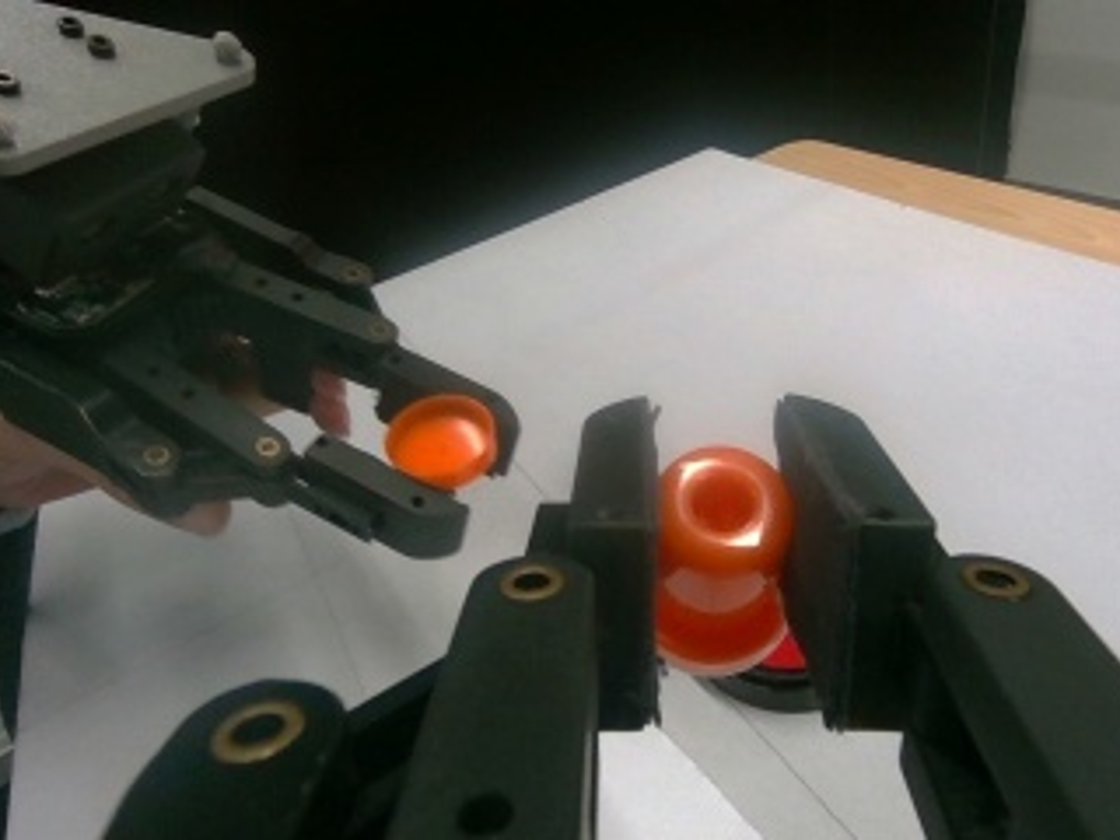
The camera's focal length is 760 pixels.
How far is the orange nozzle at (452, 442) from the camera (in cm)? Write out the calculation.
Actual size ~ 2.7 cm
Edge pixels: (386, 442), (495, 442)
Apparent size = 495 - 386 = 109 px
Distance from the camera = focal length * actual size / apparent size = 760 * 2.7 / 109 = 18.8 cm
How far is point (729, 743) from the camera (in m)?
0.217
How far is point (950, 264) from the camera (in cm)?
40.8
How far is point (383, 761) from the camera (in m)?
0.062
